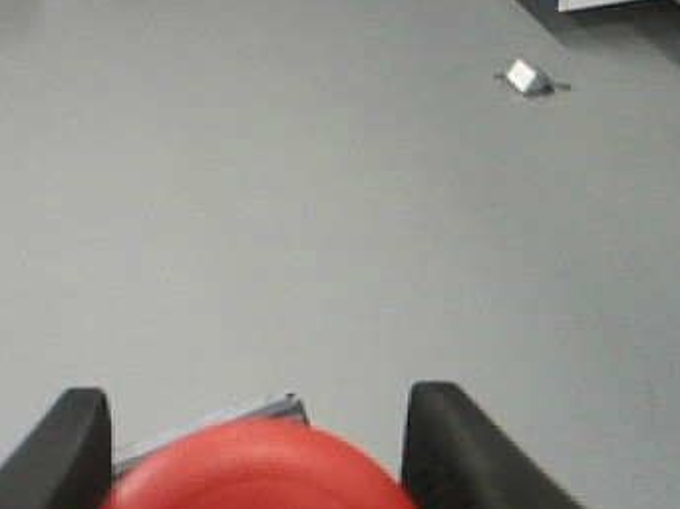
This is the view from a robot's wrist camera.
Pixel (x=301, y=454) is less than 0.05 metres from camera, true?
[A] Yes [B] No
B
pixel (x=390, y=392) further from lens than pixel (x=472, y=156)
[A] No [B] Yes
A
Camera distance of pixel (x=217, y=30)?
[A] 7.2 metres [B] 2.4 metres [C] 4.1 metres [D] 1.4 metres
B
